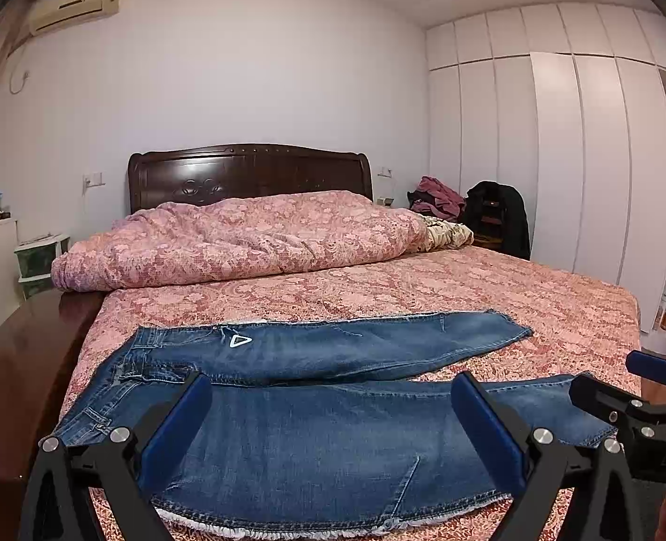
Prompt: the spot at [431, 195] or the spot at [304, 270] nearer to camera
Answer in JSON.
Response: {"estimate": "spot at [304, 270]"}

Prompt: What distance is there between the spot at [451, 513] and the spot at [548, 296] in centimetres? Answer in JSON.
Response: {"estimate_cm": 86.3}

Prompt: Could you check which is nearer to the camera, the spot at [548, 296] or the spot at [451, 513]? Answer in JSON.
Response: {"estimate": "spot at [451, 513]"}

